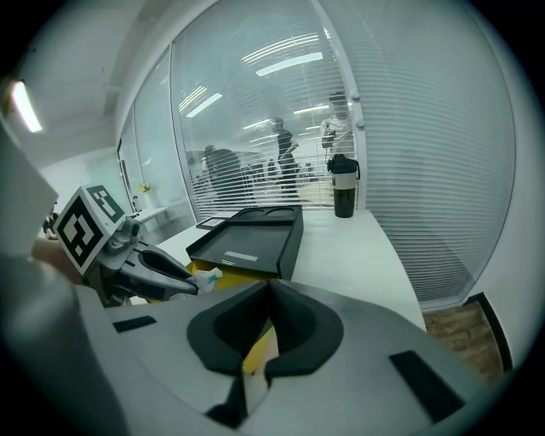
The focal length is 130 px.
direct distance the box at pixel (247, 241)–the point at (278, 203): 37.7 centimetres
direct distance the point at (161, 237)–the point at (263, 111): 190.3 centimetres
direct distance the point at (157, 228)–the point at (313, 276): 196.6 centimetres
direct distance the point at (305, 257)–the point at (342, 234): 13.8 centimetres
camera depth of the box at pixel (247, 241): 25.9 centimetres
depth reading for the point at (278, 203): 61.0 centimetres
the point at (263, 111) distance to camera: 46.8 centimetres
